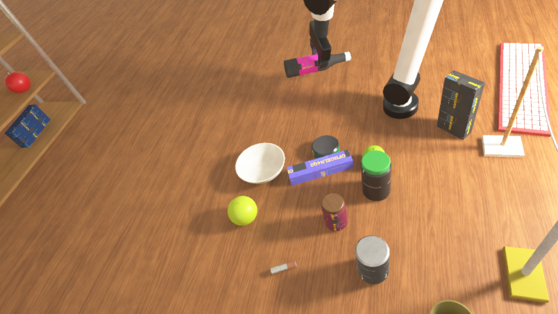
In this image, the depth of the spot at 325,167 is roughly 103.0 cm.
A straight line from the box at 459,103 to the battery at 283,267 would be 64.9 cm long.
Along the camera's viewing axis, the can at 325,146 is 108.5 cm out.
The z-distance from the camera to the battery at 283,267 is 87.9 cm.
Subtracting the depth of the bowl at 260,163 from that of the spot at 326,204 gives -26.9 cm.
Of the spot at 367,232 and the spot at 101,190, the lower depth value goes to the spot at 367,232.
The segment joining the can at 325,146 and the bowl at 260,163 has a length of 21.7 cm.
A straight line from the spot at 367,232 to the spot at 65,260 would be 89.6 cm long.
